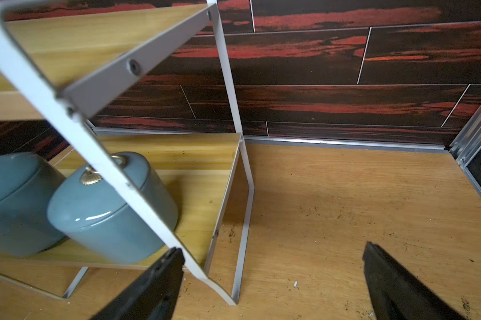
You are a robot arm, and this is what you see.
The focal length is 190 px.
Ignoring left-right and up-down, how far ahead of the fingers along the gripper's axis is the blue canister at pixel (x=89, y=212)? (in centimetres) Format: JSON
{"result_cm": 4.5}
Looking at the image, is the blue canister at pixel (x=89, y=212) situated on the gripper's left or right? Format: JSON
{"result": "left"}
